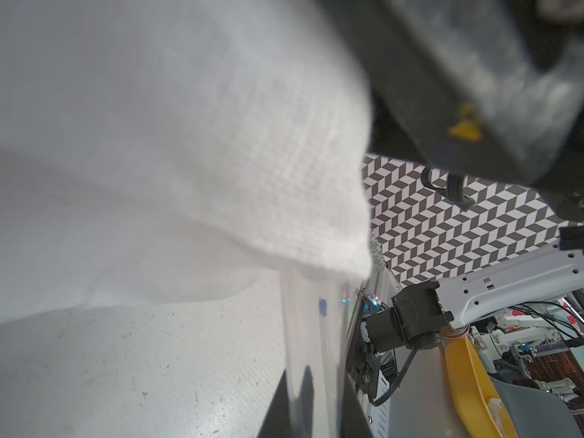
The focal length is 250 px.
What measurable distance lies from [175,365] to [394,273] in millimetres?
631

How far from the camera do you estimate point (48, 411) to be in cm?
14.4

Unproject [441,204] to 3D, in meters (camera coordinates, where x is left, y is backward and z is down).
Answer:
(-0.370, -0.596, -0.033)

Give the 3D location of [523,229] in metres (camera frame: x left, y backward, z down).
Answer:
(-0.527, -0.537, 0.021)

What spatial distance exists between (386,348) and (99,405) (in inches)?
15.19

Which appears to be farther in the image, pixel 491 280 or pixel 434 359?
pixel 434 359

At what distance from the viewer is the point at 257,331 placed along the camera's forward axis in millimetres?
277

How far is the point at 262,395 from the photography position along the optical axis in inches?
9.58

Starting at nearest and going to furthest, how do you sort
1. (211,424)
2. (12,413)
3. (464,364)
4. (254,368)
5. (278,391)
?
(278,391) → (12,413) → (211,424) → (254,368) → (464,364)

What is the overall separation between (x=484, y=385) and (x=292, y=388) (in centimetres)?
91.0

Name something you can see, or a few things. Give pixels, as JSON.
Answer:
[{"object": "blurred yellow sticker", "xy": [465, 126]}, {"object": "held test tube", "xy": [314, 333]}]

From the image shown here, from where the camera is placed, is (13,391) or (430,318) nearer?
(13,391)

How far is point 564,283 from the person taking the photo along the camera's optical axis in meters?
0.28

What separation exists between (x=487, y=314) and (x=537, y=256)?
0.10 m

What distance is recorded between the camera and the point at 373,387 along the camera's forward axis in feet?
1.19

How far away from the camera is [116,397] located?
0.17 meters

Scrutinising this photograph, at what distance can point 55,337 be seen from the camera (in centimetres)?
16.2

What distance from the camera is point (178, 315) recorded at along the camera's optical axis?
223mm
